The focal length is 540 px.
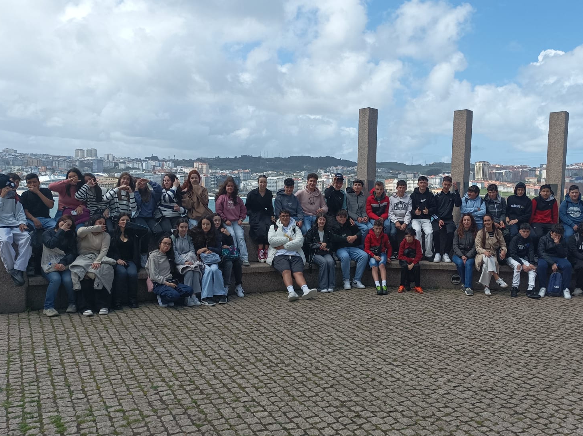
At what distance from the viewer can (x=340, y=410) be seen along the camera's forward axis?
15.9ft

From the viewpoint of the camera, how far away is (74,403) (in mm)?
5032

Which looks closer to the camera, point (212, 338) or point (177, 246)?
point (212, 338)

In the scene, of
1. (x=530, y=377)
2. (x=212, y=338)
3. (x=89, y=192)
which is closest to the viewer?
(x=530, y=377)

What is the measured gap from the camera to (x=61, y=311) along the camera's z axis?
329 inches

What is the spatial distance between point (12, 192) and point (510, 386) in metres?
7.63

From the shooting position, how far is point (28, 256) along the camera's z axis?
8.34m

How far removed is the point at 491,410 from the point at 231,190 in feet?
21.4

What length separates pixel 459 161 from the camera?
12.0 m

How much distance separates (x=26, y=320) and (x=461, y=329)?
20.0ft

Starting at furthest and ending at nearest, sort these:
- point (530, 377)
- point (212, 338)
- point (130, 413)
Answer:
point (212, 338), point (530, 377), point (130, 413)

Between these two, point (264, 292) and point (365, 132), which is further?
point (365, 132)

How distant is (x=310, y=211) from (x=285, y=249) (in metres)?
1.37

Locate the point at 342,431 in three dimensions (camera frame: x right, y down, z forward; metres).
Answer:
(0.42, 1.75, 4.44)

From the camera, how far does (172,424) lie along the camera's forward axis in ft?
15.0

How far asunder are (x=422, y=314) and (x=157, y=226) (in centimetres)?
471

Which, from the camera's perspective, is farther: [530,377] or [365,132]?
[365,132]

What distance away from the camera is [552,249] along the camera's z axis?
386 inches

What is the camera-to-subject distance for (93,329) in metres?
7.42

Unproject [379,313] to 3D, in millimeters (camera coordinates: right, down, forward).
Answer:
(1380, 1492, 8388)

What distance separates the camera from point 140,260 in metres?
9.23

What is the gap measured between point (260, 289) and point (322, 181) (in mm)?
3254

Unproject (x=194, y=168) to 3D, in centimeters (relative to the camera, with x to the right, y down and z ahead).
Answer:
(-178, -90, 1026)
